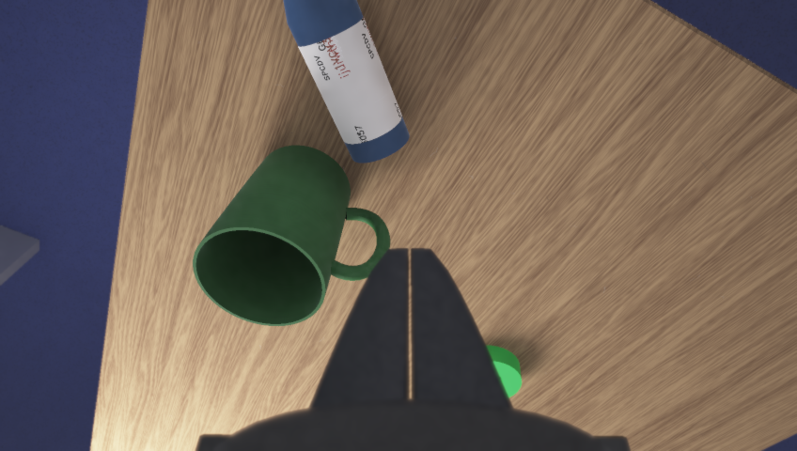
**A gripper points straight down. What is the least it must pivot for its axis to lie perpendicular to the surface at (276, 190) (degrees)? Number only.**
88

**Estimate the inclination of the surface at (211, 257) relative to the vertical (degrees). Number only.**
1

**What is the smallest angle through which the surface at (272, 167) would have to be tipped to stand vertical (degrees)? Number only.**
3

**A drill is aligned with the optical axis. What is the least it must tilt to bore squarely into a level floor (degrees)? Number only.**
37

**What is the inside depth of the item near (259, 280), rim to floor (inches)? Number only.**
4.2

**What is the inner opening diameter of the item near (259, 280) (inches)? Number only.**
3.1

